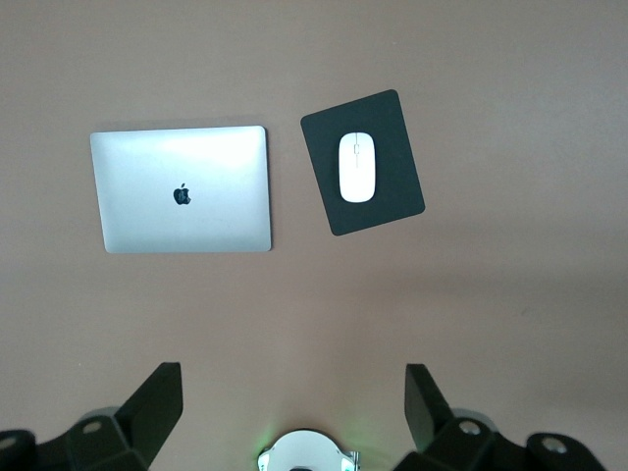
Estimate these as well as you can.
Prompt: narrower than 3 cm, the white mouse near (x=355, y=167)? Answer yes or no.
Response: No

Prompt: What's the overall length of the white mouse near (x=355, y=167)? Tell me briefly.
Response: Around 11.2 cm, longest side.

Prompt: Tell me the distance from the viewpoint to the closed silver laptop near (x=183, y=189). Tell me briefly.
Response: Depth: 65.1 cm.

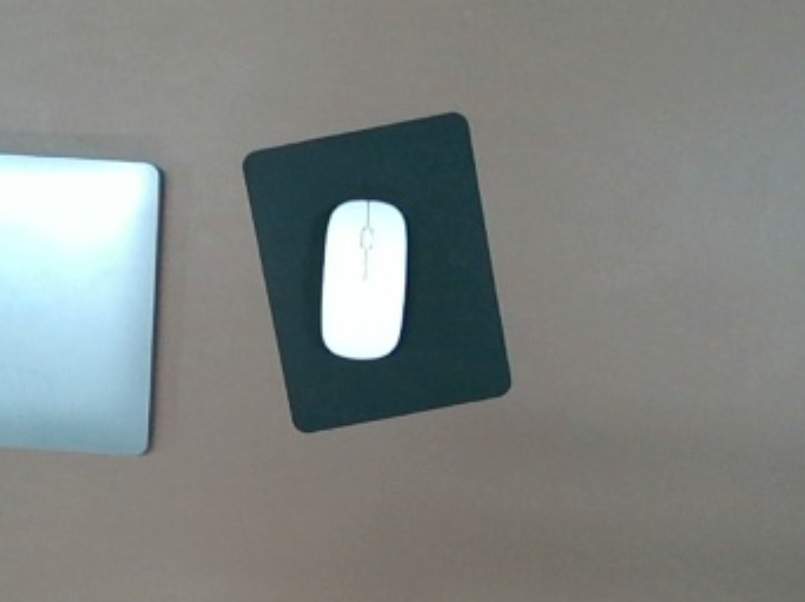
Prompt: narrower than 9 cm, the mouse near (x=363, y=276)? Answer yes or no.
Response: Yes

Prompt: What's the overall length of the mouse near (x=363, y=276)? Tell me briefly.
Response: Around 11.1 cm, longest side.

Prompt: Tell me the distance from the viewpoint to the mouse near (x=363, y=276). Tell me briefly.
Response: Depth: 64.3 cm.

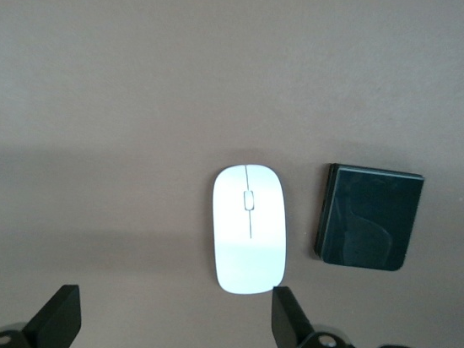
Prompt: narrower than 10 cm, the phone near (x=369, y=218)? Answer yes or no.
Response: Yes

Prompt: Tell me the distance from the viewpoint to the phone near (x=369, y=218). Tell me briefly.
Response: Depth: 27.1 cm.

